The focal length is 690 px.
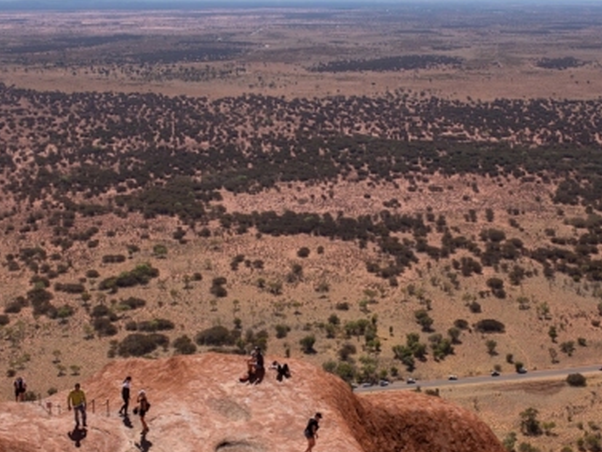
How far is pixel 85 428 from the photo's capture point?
1951 cm

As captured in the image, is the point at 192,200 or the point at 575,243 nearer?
the point at 575,243

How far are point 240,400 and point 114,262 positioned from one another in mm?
33742

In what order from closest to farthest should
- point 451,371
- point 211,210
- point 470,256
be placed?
point 451,371 → point 470,256 → point 211,210

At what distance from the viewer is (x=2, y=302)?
4496 centimetres

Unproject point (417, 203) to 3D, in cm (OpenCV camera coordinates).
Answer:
(1167, -224, 6938)

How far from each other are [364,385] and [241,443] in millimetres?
17522

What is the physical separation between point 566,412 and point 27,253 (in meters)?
39.6

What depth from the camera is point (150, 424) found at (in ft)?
66.4

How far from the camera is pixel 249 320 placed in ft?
142

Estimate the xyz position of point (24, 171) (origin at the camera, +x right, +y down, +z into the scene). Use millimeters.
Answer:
(-30574, -6018, 77082)

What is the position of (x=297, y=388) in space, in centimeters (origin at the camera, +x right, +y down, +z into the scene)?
(-10, 514, 2207)

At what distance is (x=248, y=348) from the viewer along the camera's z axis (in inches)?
1529

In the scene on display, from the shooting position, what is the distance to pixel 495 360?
3955 centimetres

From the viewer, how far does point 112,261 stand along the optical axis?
53029 mm

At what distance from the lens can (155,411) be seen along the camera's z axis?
21.0 meters

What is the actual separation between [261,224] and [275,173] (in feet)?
59.4

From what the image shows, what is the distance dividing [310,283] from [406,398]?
26.0m

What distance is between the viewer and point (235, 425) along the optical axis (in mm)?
20155

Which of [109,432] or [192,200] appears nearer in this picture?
[109,432]

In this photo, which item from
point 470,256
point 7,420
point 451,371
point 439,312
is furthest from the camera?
point 470,256

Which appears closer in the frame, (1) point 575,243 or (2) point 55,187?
(1) point 575,243

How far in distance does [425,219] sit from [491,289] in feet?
55.5
